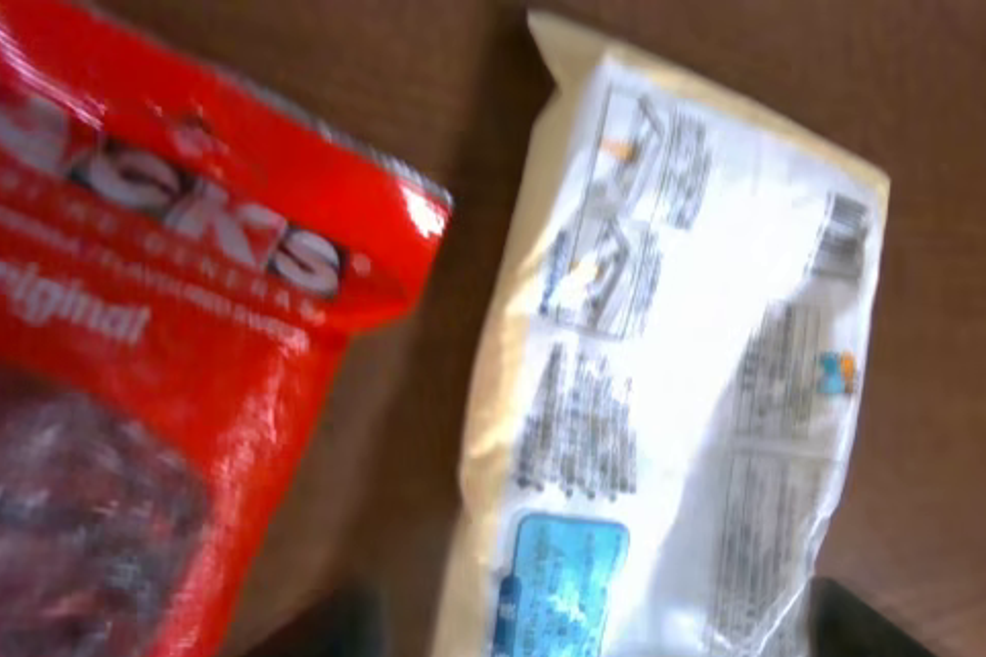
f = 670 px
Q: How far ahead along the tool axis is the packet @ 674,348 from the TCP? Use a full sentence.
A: The approach-axis offset between the TCP and the packet @ 674,348 is 9.4 centimetres.
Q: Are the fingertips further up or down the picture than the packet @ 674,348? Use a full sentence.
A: In the picture, the fingertips appear further down.
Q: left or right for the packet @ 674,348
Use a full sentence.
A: Relative to my fingers, the packet @ 674,348 is on my right.
